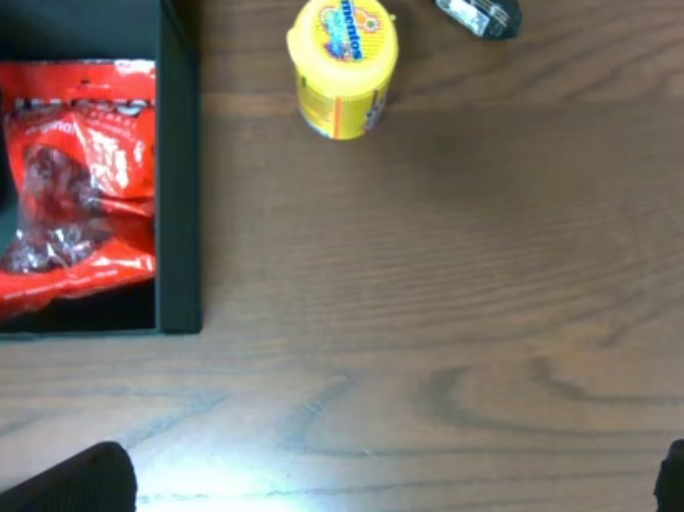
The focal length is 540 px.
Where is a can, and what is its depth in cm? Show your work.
Position in the image: (342, 32)
Opposite edges: (298, 72), (398, 54)
Apparent size = √((398 - 298)² + (72 - 54)²) = 102 px
Physical size ≈ 5.4 cm
Depth = focal length × physical size / apparent size = 540 × 5.4 / 102 = 28.6 cm
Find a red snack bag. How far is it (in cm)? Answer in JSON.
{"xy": [80, 114], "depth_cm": 30.5}
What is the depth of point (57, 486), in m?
0.07
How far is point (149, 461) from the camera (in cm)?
33.7
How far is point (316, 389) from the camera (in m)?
0.35
